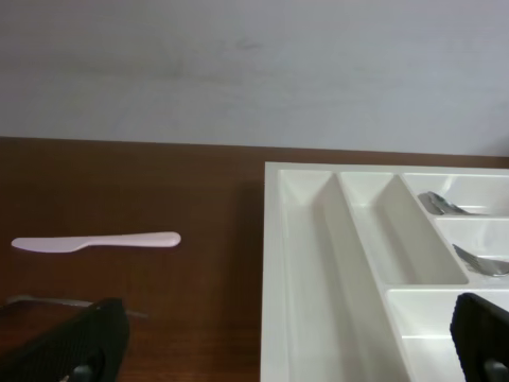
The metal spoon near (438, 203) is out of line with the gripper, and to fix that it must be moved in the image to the left.
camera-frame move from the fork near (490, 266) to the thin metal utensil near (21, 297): 45.2 centimeters left, 1.2 centimeters down and 6.9 centimeters back
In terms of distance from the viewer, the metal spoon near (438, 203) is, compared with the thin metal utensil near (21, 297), farther.
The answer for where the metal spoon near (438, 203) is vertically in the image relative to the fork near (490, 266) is up.
